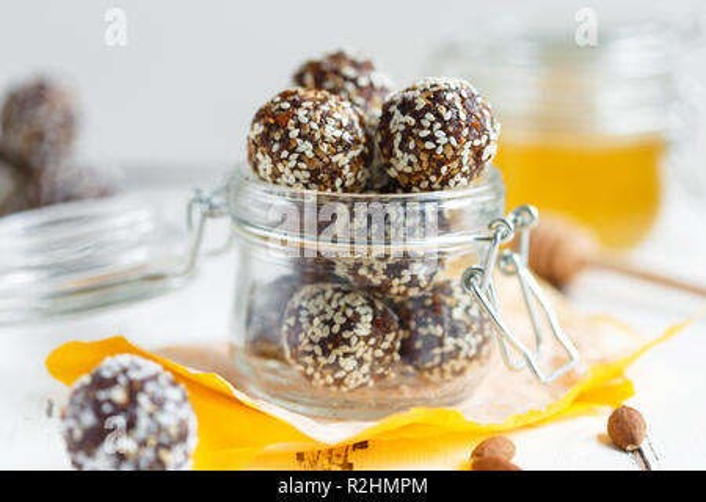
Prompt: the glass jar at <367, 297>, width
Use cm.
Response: 8.6 cm

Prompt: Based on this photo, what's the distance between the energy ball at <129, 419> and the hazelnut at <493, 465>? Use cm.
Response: 9.7 cm

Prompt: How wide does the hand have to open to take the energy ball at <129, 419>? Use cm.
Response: 3.3 cm

